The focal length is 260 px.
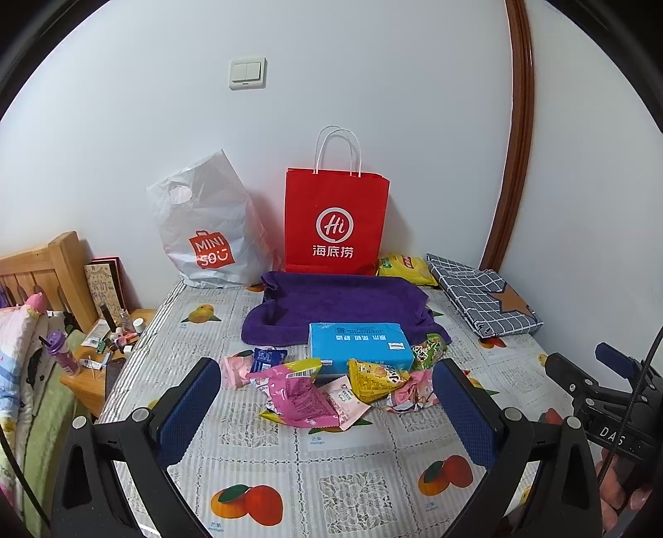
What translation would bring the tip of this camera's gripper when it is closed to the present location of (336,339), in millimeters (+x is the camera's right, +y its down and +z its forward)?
(14, 43, 245)

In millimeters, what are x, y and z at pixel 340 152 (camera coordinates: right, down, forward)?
(34, -335, 573)

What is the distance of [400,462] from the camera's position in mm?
256

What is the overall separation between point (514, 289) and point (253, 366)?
2.582 ft

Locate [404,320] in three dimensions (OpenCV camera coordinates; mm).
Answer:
(163, 70, 518)

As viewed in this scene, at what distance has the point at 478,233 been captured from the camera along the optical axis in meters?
0.74

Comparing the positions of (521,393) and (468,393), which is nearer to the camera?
(468,393)

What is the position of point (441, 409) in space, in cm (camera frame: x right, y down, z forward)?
(17.4, 18.5, 32.7)

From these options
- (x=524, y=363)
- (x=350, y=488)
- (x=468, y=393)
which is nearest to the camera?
(x=468, y=393)

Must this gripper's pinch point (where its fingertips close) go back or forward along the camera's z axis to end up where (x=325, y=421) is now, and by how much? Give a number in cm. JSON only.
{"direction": "forward", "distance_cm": 16.9}

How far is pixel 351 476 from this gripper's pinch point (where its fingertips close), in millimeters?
221

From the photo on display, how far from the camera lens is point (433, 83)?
0.47 m

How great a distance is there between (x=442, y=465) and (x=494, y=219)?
0.77 metres

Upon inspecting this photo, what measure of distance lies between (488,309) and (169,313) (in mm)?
753

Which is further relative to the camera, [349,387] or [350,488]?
[349,387]

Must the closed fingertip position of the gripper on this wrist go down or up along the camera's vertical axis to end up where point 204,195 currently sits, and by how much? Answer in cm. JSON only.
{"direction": "up", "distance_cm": 21.1}

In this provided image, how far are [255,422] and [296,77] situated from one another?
69.7 centimetres

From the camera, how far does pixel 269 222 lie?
0.65 metres

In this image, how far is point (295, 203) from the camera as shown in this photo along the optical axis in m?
0.53

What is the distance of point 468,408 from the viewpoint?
2.86 inches

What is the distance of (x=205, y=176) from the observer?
407 mm

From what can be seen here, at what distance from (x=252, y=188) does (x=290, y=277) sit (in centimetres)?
25.0

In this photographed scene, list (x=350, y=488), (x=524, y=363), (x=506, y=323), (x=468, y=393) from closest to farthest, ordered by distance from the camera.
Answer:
(x=468, y=393) → (x=350, y=488) → (x=524, y=363) → (x=506, y=323)

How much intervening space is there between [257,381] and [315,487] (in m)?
0.15

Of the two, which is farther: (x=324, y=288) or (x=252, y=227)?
(x=324, y=288)

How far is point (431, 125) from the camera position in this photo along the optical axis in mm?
543

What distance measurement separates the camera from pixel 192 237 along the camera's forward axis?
0.50 m
